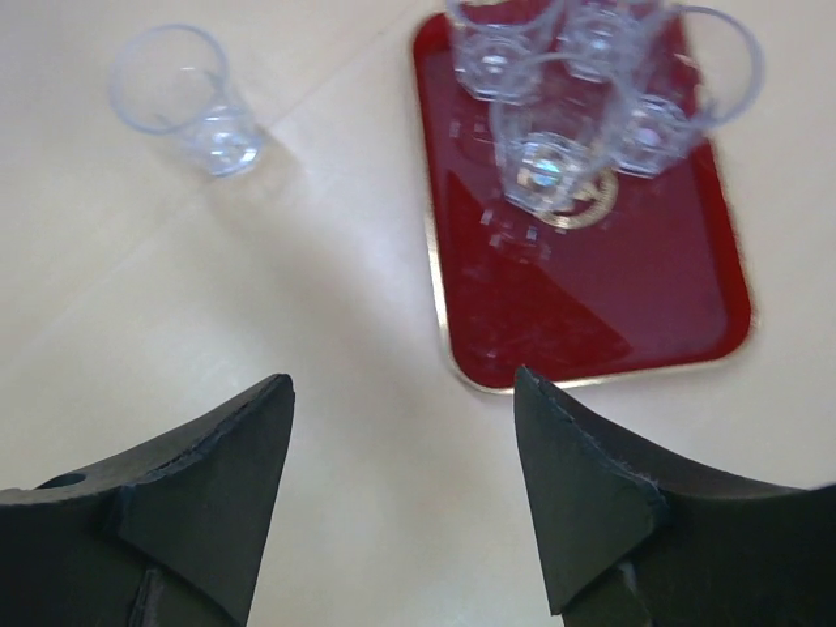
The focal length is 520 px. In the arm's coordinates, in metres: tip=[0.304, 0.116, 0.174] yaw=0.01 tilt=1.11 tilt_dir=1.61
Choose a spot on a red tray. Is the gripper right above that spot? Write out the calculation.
Red tray: at (634, 293)
Where the gripper would land: (431, 412)
Gap right in the image ~ 0.117 m
Gap up in the image ~ 0.065 m
Image right, in the arm's axes = (cos(yaw), sin(yaw)) = (cos(0.01), sin(0.01)) = (1.000, 0.010)
Image up, in the arm's axes = (-sin(yaw), cos(yaw)) = (-0.010, 1.000)
Move = gap right * image right + gap up * image up = 0.117 * (1.000, 0.010) + 0.065 * (-0.010, 1.000) = (0.116, 0.066) m
Target = tip + move = (0.304, 0.116) + (0.116, 0.066) = (0.420, 0.182) m
Length of the move = sqrt(0.116**2 + 0.066**2) = 0.133 m
Lined up (within 0.02 m)? 0.133 >= 0.02, so no
